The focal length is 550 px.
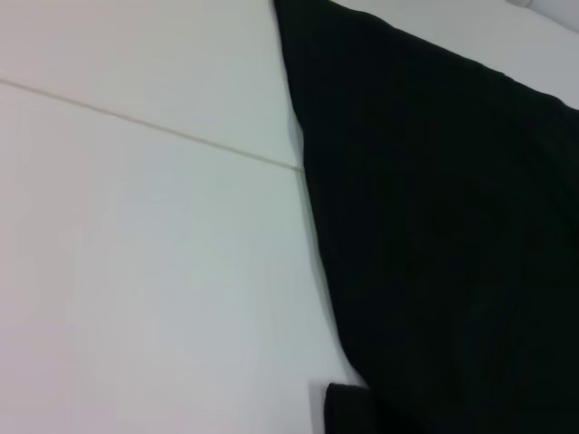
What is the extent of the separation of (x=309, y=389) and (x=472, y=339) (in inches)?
4.27

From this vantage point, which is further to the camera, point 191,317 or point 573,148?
point 573,148

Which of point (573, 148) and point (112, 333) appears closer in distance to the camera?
point (112, 333)

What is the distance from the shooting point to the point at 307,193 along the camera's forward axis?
0.328 m

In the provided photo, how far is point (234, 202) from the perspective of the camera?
29.5cm

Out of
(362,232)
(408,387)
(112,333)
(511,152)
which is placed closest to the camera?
(112,333)

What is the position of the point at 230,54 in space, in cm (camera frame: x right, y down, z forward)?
(-3.7, -11.7, 38.8)

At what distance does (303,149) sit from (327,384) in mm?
160

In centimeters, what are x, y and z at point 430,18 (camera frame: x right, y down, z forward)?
(16.6, -22.9, 62.8)

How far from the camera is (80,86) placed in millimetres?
298

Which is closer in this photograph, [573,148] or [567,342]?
[567,342]

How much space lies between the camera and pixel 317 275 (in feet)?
0.943

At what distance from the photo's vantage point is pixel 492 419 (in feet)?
0.887

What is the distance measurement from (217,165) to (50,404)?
0.157 meters

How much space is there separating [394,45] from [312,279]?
0.316m

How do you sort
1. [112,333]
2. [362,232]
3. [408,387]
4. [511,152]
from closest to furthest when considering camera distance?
[112,333] < [408,387] < [362,232] < [511,152]

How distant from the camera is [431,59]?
0.536 meters

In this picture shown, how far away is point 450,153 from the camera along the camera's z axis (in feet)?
1.418

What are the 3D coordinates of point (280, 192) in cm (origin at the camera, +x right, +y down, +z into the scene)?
(-0.1, -1.7, 31.8)

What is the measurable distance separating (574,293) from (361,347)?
0.200 meters

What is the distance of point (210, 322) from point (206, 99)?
0.523ft

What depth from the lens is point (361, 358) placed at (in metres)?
0.261

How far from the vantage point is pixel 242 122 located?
1.129 ft
